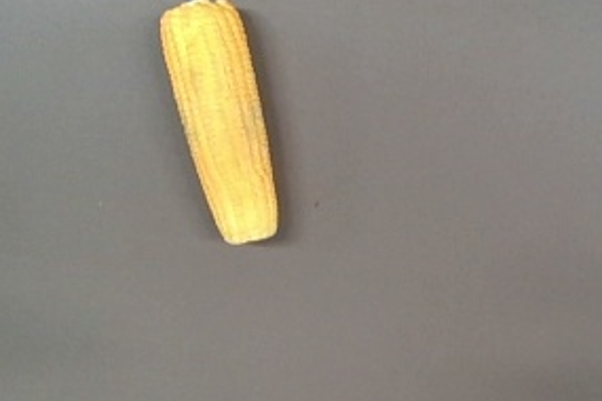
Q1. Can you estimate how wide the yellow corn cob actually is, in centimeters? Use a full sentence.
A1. A gripper closing on the yellow corn cob needs an opening of about 4.8 cm.

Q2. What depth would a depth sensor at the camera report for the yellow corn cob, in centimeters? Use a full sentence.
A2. By my estimate, the yellow corn cob is 49.1 cm from the camera.

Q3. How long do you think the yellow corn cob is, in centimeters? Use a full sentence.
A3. The length of the yellow corn cob is about 15.2 cm.

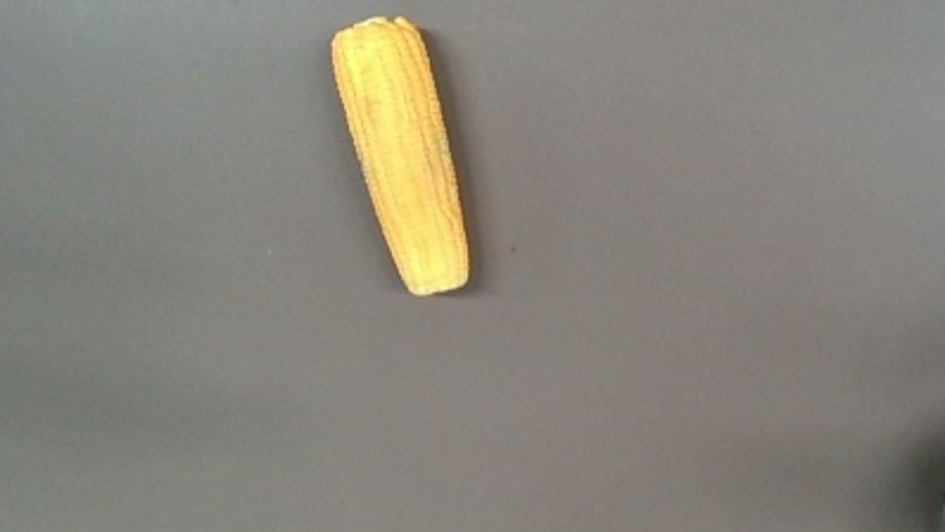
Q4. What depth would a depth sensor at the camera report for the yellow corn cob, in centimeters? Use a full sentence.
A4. By my estimate, the yellow corn cob is 48.8 cm from the camera.

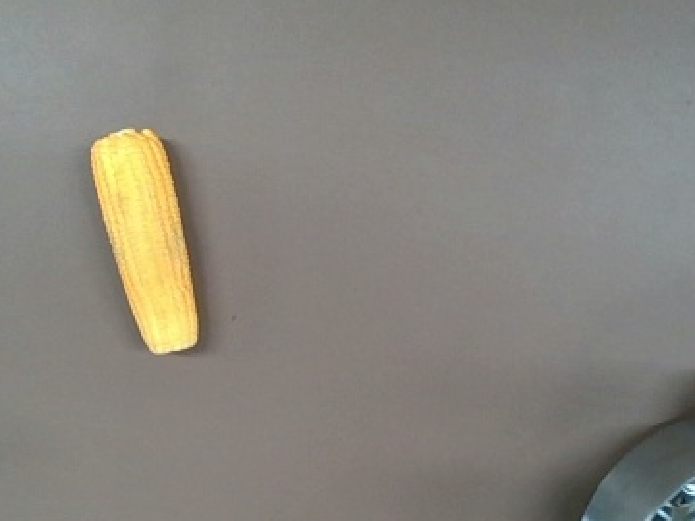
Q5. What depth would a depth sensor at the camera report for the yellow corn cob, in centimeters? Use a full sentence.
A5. By my estimate, the yellow corn cob is 49.1 cm from the camera.

